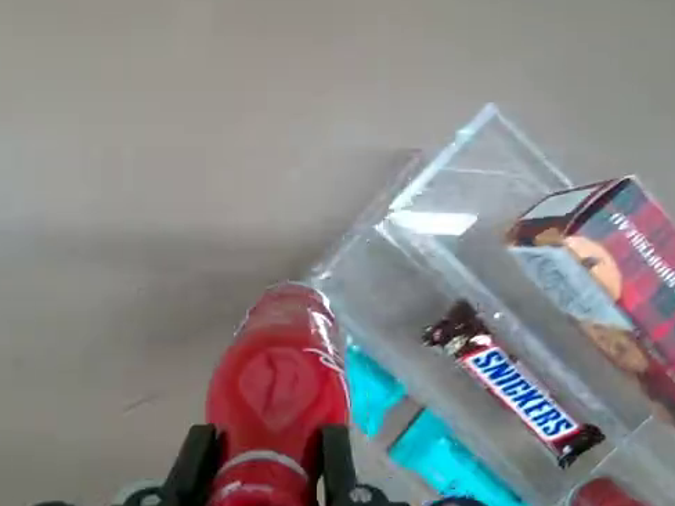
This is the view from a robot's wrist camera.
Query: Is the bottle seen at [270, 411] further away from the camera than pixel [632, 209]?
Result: no
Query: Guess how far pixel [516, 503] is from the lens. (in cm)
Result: Approximately 44.9 centimeters.
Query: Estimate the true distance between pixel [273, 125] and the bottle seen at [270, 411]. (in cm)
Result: Best guess: 34.6 centimeters.
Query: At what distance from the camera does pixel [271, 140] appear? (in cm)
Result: That's 46.0 centimeters.
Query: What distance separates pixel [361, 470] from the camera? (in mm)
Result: Roughly 477 millimeters from the viewpoint.
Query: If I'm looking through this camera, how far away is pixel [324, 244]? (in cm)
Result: Pixel [324, 244] sits about 46.6 centimeters away.
